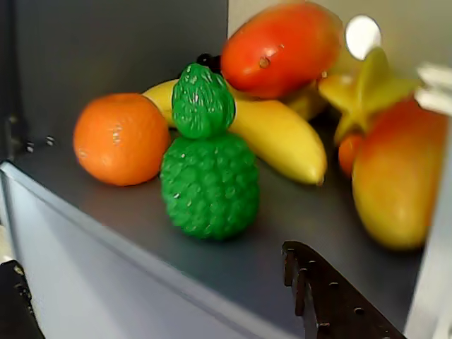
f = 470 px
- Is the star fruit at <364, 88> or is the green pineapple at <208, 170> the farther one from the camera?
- The star fruit lies farther out.
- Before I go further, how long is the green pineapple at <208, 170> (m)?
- 0.071 m or so.
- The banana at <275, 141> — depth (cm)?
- That's 27.0 cm.
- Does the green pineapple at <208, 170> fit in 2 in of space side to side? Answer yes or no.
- yes
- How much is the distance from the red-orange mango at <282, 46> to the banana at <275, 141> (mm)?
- Roughly 57 mm.
